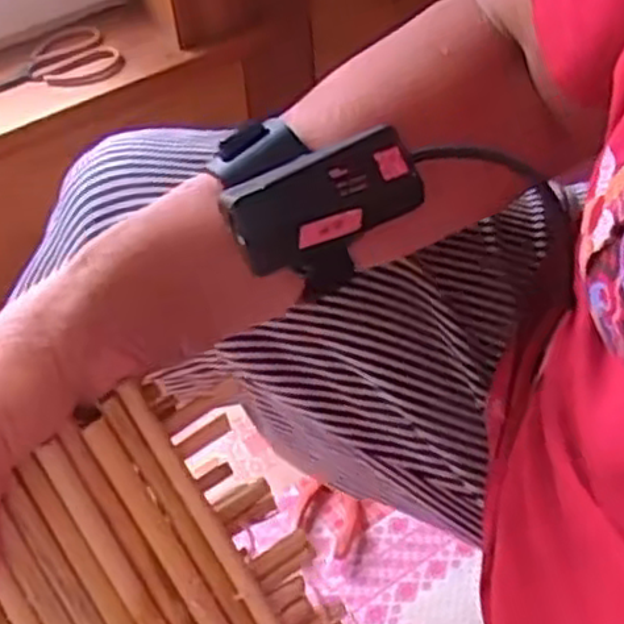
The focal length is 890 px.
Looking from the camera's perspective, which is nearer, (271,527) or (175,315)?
(175,315)

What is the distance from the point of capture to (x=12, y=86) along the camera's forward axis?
0.840 meters

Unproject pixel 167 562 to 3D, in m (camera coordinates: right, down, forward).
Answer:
(-0.055, 0.095, 0.343)

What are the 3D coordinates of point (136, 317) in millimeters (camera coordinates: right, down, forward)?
(-67, 2, 338)

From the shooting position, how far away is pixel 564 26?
1.018 ft

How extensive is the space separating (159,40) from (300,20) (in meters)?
0.152

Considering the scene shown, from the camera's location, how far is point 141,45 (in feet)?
2.860

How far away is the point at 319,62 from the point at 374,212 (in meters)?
0.704

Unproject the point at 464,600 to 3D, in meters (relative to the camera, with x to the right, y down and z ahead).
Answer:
(0.123, 0.233, 0.739)

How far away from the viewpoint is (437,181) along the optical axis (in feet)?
1.209

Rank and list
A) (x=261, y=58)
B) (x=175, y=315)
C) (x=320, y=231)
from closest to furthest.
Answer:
(x=320, y=231) → (x=175, y=315) → (x=261, y=58)

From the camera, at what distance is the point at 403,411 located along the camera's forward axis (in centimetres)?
43.7

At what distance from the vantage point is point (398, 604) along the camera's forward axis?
29.09 inches

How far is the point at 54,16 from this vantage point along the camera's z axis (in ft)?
2.870

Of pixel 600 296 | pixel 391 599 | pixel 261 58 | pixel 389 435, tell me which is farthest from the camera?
pixel 261 58

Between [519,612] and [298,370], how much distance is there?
0.484ft

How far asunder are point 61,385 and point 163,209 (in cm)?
7.7

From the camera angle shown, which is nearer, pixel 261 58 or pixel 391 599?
pixel 391 599

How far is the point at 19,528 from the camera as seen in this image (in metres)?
0.329

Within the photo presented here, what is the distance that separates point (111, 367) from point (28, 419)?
1.45 inches

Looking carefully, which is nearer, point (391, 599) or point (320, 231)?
point (320, 231)

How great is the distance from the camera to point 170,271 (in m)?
0.336

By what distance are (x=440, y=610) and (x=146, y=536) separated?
1.487 feet
